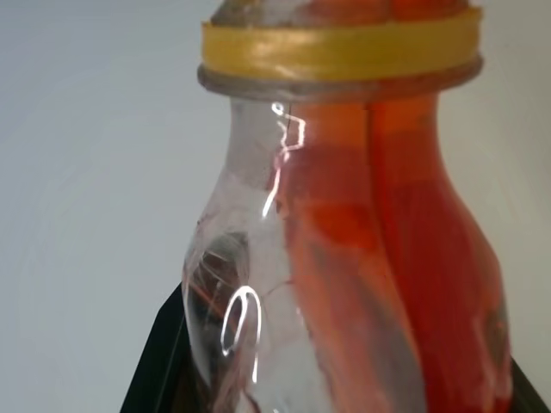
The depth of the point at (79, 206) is 29.2 cm.
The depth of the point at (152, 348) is 6.3 cm.
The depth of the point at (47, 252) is 28.9 cm.
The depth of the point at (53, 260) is 28.9 cm.
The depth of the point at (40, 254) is 28.8 cm.
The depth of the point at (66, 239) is 29.1 cm.
